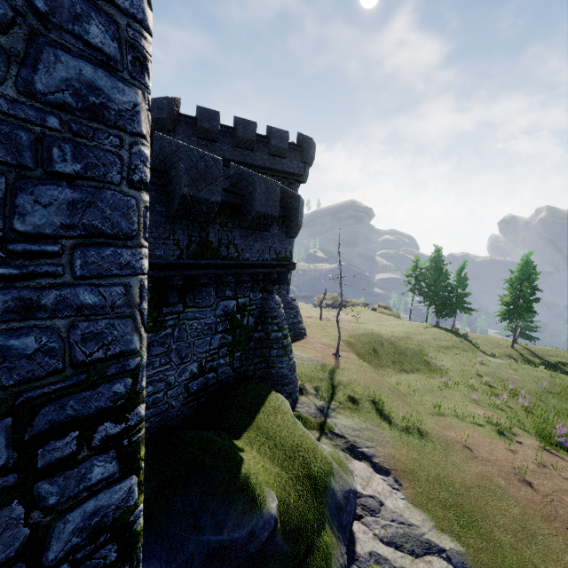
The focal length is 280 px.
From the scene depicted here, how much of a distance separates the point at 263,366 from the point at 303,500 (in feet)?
18.4

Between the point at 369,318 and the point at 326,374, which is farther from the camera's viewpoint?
the point at 369,318

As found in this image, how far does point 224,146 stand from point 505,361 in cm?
3323

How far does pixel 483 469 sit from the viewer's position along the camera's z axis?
10922mm

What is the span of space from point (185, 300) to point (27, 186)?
772 cm

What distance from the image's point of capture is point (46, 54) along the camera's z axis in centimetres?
195

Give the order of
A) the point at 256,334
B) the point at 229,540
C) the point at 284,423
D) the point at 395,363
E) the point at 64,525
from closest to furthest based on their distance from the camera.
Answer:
the point at 64,525 < the point at 229,540 < the point at 284,423 < the point at 256,334 < the point at 395,363

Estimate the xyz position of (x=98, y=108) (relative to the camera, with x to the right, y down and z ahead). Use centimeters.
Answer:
(-147, -139, 225)

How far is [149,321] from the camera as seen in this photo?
8.48 m

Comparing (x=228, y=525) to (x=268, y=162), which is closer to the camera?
(x=228, y=525)

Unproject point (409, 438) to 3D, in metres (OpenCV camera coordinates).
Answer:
(5.34, 6.59, 12.08)

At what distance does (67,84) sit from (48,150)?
0.51 meters

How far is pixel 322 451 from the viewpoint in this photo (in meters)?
9.17

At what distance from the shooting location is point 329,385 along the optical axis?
604 inches

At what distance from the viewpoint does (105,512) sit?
274 centimetres

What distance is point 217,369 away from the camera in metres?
11.2

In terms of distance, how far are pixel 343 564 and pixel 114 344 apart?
870 centimetres

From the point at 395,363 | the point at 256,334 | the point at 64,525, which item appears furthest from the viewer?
the point at 395,363

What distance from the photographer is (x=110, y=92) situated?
2301 millimetres

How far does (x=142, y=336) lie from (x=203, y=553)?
689 centimetres

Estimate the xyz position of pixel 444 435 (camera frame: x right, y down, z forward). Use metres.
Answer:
(7.16, 6.76, 12.70)

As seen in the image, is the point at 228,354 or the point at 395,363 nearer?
the point at 228,354

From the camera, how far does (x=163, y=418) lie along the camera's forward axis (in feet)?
30.8
